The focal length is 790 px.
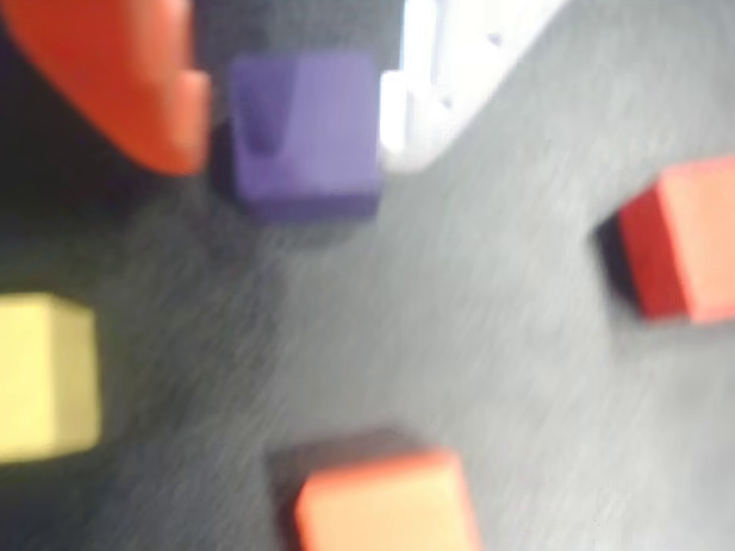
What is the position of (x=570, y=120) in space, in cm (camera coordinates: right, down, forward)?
(4.1, -3.2, 15.7)

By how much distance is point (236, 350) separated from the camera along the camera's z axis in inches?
5.79

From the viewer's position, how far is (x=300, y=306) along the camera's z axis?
147 mm

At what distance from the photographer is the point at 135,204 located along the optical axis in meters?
0.152

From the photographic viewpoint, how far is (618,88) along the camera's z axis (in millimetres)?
159

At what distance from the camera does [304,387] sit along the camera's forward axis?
0.147 meters

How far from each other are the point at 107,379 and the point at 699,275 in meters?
0.109

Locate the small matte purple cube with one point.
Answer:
(306, 130)

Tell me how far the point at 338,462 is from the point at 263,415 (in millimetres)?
16

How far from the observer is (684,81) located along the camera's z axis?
0.159 m

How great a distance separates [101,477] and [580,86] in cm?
12.2

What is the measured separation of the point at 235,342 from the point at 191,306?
0.011 meters

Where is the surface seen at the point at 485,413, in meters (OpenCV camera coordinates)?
(0.022, 0.026, 0.146)

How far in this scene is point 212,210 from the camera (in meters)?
0.151

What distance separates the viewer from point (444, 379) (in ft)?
0.482
